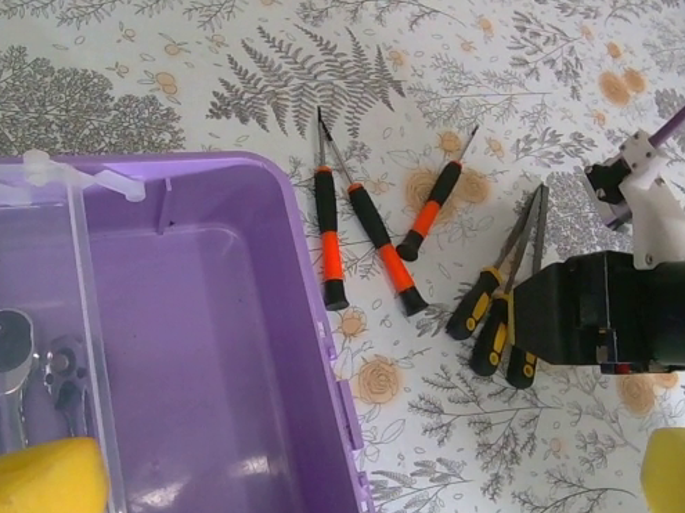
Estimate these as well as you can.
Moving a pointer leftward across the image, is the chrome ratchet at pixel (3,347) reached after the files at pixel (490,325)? yes
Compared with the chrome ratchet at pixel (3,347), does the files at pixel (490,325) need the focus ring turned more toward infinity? yes
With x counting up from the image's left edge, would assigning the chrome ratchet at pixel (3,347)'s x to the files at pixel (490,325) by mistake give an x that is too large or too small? too small
